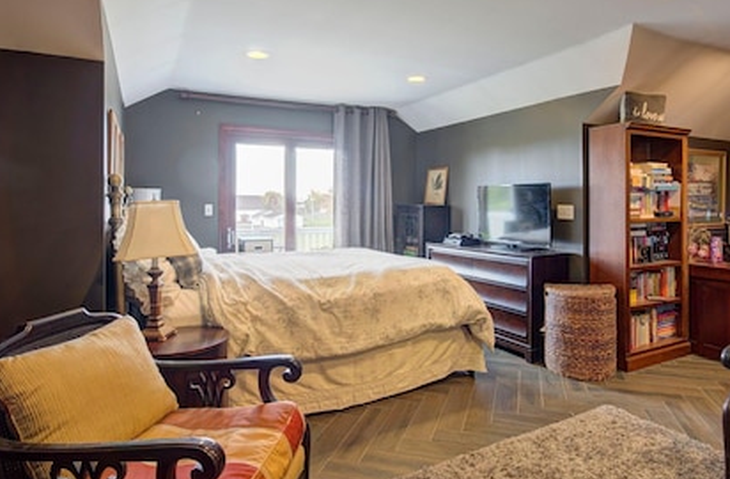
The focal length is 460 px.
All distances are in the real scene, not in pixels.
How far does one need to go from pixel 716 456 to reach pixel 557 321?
4.24 feet

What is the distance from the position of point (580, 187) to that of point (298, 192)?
10.4ft

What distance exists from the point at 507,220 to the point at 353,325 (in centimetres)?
214

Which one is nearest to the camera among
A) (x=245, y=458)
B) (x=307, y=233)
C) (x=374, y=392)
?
(x=245, y=458)

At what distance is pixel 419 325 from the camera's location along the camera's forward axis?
10.0 feet

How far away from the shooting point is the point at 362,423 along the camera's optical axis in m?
2.78

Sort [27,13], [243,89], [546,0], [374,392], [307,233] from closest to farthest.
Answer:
[27,13] < [546,0] < [374,392] < [243,89] < [307,233]

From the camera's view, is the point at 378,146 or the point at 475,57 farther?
the point at 378,146

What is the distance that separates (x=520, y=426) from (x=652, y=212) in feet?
7.06

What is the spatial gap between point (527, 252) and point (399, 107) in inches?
103

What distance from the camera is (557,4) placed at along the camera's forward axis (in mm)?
2579

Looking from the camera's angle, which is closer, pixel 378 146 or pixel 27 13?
pixel 27 13

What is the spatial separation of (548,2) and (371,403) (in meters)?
2.68

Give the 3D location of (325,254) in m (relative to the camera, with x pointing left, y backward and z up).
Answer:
(0.32, -3.90, -0.11)

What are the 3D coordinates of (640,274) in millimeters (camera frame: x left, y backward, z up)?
(-2260, -3672, -273)

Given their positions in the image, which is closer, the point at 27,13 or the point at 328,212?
the point at 27,13

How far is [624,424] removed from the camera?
8.53 ft

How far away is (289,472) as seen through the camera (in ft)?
5.32

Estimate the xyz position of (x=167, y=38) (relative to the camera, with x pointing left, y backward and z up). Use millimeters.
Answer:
(1347, -3152, 1392)

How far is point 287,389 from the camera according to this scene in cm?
288

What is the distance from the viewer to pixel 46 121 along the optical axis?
2.16m

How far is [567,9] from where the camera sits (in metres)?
2.65

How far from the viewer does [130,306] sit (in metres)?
2.68
